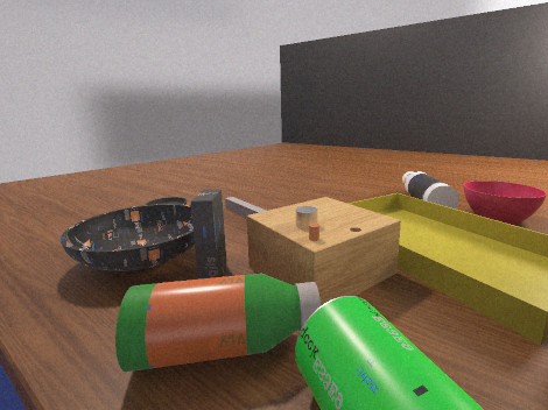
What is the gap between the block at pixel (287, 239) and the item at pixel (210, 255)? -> 0.9 in.
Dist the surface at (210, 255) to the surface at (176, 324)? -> 3.8 in.
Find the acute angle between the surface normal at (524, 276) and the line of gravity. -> 0 deg.
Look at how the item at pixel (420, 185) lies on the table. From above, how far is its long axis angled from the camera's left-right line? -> 85 deg.
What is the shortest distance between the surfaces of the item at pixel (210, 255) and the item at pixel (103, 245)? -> 0.4 in.
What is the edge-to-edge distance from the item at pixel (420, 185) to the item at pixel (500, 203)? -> 0.4 in.
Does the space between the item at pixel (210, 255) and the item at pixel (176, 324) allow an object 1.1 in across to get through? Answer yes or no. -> Yes.
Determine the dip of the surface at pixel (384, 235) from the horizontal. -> 90 deg.
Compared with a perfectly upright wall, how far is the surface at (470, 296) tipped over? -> 0 deg.
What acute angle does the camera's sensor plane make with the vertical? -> 17 deg.
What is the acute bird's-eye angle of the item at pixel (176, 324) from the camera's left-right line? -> 6 deg.
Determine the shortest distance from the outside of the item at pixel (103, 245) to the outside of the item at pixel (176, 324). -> 2.6 in.
